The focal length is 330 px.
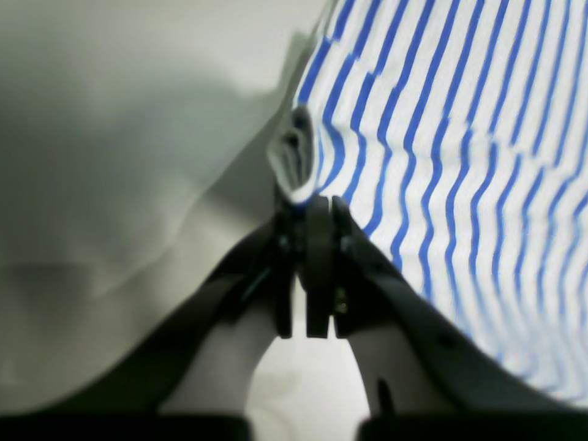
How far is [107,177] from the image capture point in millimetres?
182

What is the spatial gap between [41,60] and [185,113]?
0.247 feet

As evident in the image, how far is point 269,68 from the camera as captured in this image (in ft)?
0.663

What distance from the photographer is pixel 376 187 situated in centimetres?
20.1

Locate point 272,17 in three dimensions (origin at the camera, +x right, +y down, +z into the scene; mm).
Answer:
(-12, -123, 203)

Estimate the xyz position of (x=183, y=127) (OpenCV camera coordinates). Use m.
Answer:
(-0.062, -0.053, 0.191)

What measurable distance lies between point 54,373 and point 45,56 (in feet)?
0.541

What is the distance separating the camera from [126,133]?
18.5 centimetres

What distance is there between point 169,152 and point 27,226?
0.079 metres

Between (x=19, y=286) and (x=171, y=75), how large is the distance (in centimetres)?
13.6

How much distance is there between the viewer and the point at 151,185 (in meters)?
0.186

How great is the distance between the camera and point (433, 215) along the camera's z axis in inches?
8.38

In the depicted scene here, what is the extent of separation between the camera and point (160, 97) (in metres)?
0.189

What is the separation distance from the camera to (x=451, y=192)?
0.217 meters

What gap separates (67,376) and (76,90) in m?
0.150

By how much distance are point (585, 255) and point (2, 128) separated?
388mm

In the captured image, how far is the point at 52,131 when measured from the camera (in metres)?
0.178

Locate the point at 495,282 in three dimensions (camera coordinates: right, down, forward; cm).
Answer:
(14.3, 4.4, 22.8)
